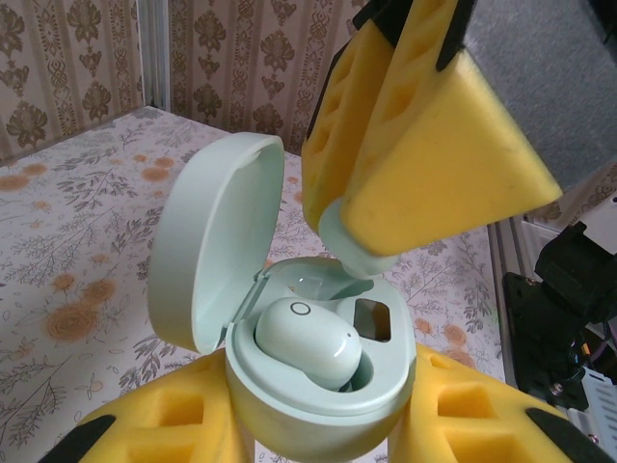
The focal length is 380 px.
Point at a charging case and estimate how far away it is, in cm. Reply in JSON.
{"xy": [198, 231], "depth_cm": 5.5}
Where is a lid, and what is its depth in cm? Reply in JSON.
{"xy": [234, 211], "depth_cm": 9.2}
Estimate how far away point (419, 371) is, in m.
0.073
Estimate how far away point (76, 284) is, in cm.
39.3
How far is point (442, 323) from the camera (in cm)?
45.6
